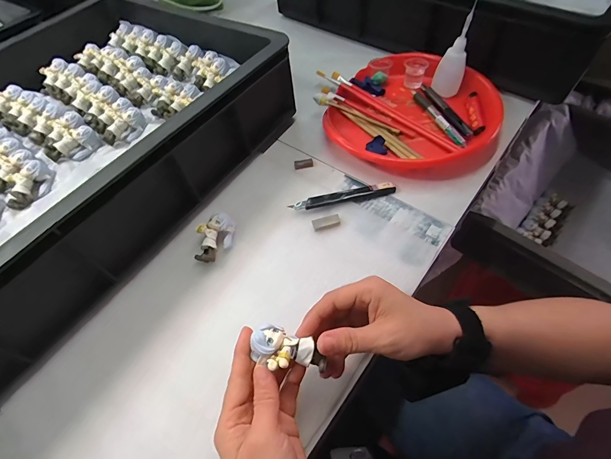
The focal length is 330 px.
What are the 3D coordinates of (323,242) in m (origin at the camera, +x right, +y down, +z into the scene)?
(0.021, 0.016, 0.396)

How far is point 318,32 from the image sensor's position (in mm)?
681

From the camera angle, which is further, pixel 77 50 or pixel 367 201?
pixel 77 50

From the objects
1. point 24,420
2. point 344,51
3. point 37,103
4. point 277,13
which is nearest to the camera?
point 24,420

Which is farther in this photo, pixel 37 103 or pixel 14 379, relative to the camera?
pixel 37 103

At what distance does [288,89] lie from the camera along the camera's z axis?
498 mm

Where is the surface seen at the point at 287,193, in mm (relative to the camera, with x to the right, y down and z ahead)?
(-23, -47, 439)

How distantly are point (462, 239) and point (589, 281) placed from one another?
7.51 inches

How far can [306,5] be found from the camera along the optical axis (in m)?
0.669

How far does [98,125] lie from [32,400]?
1.110 feet

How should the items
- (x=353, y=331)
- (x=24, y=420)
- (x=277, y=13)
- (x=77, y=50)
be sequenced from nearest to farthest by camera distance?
(x=353, y=331) < (x=24, y=420) < (x=77, y=50) < (x=277, y=13)

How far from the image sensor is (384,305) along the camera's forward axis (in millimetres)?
271

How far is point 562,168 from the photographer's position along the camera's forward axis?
695mm

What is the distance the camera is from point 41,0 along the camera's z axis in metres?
0.723

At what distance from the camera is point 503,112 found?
1.638 ft

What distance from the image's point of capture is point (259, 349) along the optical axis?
10.27 inches

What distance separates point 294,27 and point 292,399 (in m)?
0.725

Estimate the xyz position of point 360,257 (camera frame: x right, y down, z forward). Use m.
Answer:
(0.063, 0.032, 0.386)

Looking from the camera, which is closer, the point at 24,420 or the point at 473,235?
the point at 24,420

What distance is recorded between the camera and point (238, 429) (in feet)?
0.769

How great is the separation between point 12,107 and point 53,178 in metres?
0.173

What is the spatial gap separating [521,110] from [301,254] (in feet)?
1.346

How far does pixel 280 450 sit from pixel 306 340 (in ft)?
0.250
